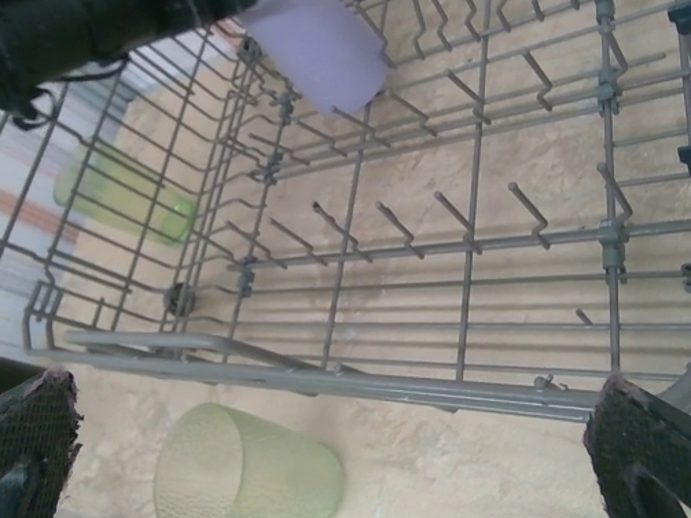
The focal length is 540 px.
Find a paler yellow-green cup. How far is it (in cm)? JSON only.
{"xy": [238, 478], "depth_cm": 30.2}
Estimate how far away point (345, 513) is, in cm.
37.7
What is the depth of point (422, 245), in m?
0.42
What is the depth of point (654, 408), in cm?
7.8
